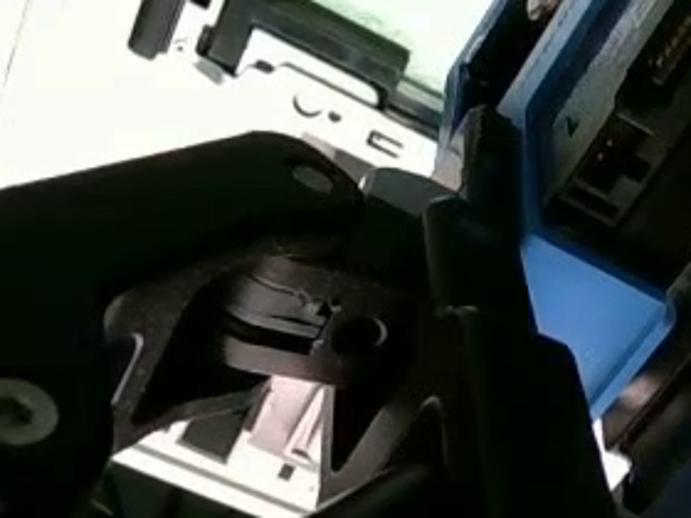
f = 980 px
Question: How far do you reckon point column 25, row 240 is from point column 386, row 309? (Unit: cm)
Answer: 4

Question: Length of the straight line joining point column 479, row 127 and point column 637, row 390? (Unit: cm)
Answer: 5

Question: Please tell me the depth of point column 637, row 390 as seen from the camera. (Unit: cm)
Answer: 13

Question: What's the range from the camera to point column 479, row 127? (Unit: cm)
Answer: 15

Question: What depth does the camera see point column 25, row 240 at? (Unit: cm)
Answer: 9

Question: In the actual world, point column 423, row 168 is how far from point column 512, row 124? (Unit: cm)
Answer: 16

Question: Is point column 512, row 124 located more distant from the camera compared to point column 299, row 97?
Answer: no

